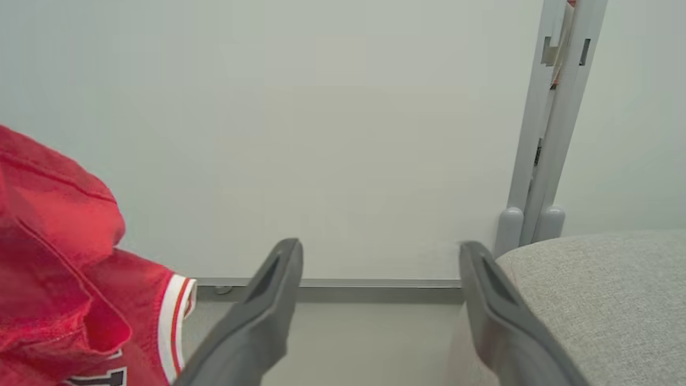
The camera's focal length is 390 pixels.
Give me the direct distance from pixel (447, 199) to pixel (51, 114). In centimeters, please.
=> 62.4
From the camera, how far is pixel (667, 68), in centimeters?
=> 52.9
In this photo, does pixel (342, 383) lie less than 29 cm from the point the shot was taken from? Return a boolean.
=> false
